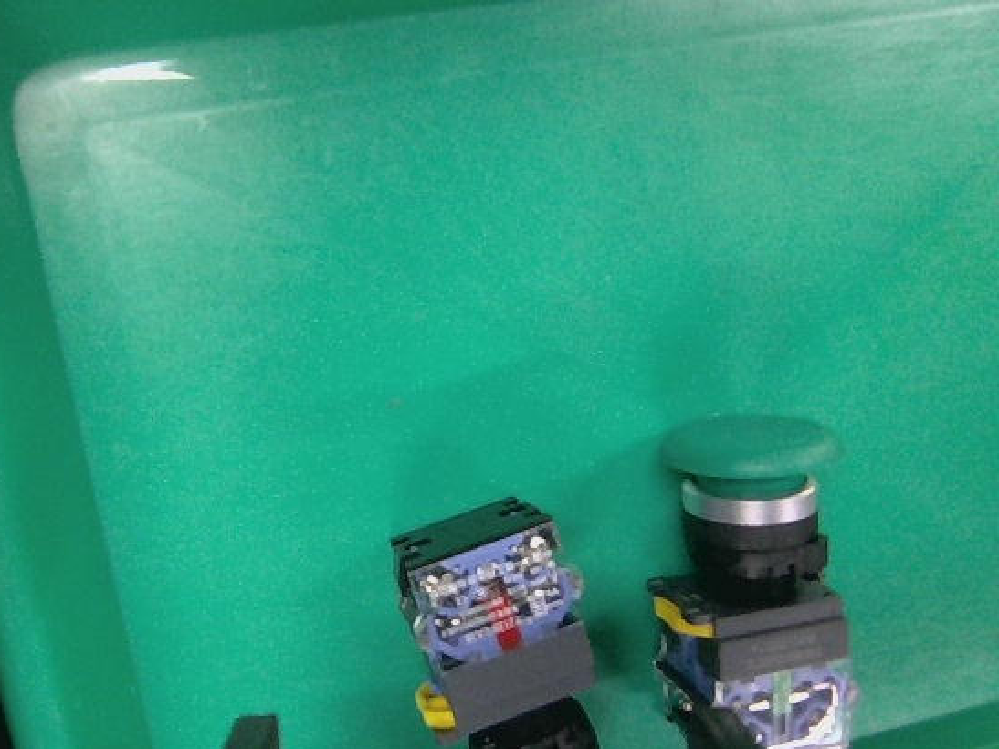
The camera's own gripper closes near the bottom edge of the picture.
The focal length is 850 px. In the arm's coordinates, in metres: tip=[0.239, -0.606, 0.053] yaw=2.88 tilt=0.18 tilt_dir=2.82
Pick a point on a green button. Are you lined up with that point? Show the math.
Green button: pixel (495, 632)
Where the gripper would land: (458, 703)
Offset right in the image ≈ 0.008 m
Offset up in the image ≈ 0.015 m
Image right, in the arm's axes = (cos(yaw), sin(yaw)) = (cos(2.88), sin(2.88)) = (-0.966, 0.259)
Image up, in the arm's axes = (-sin(yaw), cos(yaw)) = (-0.259, -0.966)
Move = offset right · image right + offset up · image up = 0.008 · (-0.966, 0.259) + 0.015 · (-0.259, -0.966) = (-0.012, -0.012) m
Target = tip + move = (0.239, -0.606) + (-0.012, -0.012) = (0.227, -0.618) m
Distance to move = √((-0.012)² + (-0.012)²) = 0.017 m
Lined up (within 0.02 m)? 0.017 < 0.02, so yes
